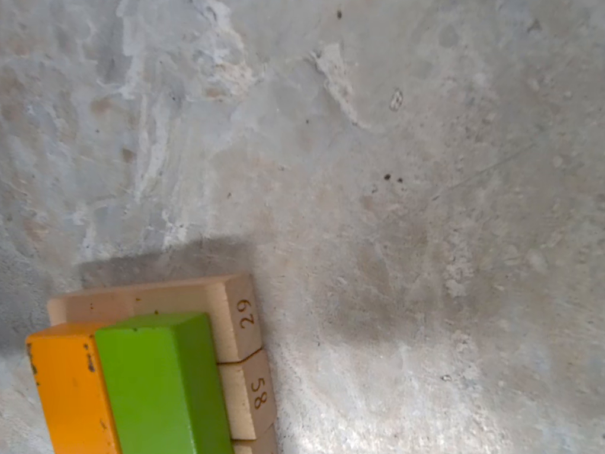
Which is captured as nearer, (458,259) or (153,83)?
(458,259)

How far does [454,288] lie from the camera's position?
111 millimetres

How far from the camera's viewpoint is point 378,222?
0.120m

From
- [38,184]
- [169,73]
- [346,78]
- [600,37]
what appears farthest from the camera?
[38,184]

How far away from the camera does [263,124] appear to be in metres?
0.135

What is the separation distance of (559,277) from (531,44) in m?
0.057

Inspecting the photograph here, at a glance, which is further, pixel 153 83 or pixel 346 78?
pixel 153 83

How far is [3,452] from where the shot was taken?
0.685 ft

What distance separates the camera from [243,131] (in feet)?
0.453

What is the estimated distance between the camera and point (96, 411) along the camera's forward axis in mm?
137

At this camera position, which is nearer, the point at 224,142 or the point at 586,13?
the point at 586,13

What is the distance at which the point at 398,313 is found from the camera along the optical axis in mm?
119

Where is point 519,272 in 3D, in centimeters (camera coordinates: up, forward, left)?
(-1.2, 10.3, -6.1)

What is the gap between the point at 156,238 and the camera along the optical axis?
0.516ft

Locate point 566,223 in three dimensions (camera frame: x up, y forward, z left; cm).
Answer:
(0.1, 9.6, -7.1)

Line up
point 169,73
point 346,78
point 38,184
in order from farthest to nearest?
point 38,184 → point 169,73 → point 346,78

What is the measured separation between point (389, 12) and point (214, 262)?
9.1 centimetres

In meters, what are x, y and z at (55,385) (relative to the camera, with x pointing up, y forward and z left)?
(-0.049, 0.143, 0.077)

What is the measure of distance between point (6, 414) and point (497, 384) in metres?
0.216

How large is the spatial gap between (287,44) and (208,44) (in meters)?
0.027

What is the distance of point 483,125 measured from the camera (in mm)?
105

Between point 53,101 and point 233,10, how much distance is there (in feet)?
0.252
